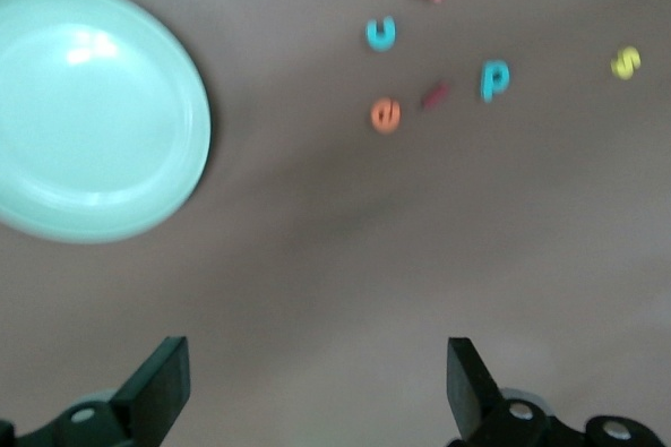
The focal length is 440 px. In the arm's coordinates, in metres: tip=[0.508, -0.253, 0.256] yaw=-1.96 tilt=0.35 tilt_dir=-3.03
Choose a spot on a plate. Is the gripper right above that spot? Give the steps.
Plate: at (95, 108)
Spot straight below the gripper: (285, 144)
Gap right in the picture ≈ -0.150 m
Gap up in the picture ≈ 0.043 m
Picture right, in the arm's axes = (cos(yaw), sin(yaw)) = (cos(-1.96), sin(-1.96)) = (-0.379, -0.925)
Picture up, in the arm's axes = (-sin(yaw), cos(yaw)) = (0.925, -0.379)
Move = gap right × picture right + gap up × picture up = -0.150 × (-0.379, -0.925) + 0.043 × (0.925, -0.379) = (0.097, 0.122) m
New position = tip + move = (0.508, -0.253) + (0.097, 0.122) = (0.605, -0.131) m
Length of the move = √(0.097² + 0.122²) = 0.156 m
Lined up (within 0.02 m)? 0.156 ≥ 0.02, so no
